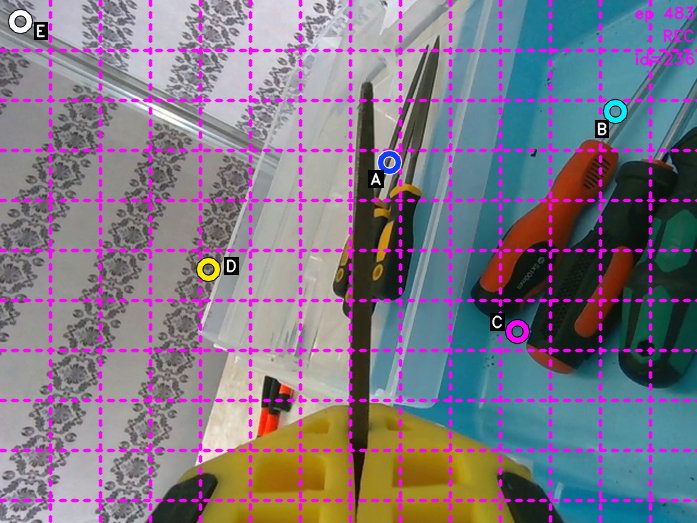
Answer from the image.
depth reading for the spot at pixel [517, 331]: 231 mm.
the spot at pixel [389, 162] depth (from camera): 259 mm.
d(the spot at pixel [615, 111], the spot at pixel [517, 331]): 128 mm.
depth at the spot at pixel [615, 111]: 225 mm.
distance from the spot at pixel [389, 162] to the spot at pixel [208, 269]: 603 mm.
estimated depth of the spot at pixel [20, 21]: 669 mm.
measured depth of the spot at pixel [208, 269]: 787 mm.
